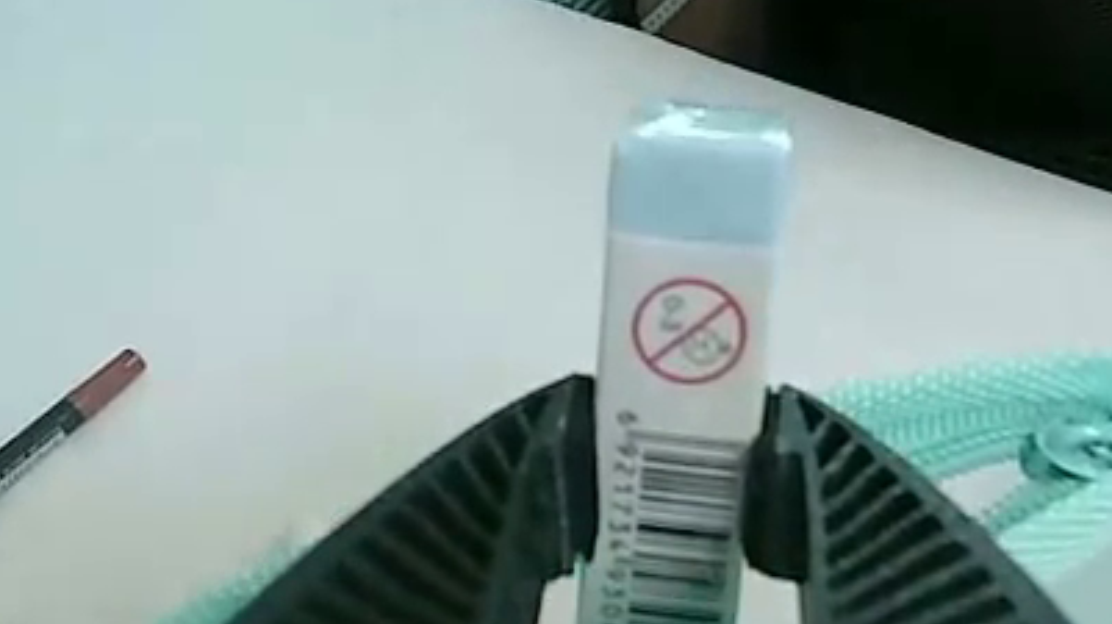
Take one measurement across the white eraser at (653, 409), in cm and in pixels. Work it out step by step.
True span ≈ 1.7 cm
Endpoints: (597, 404), (757, 419)
Span in the image = √((757 − 597)² + (419 − 404)²) = 161 px
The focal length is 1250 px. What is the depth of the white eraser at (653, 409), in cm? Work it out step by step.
Distance from the camera = focal length × true span / span in the image = 1250 × 1.7 / 161 = 13.2 cm
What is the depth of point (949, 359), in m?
0.411
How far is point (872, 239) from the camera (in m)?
0.447
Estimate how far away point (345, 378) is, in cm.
39.5
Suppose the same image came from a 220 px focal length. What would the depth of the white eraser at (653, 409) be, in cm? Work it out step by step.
Distance from the camera = focal length × true span / span in the image = 220 × 1.7 / 161 = 2.3 cm
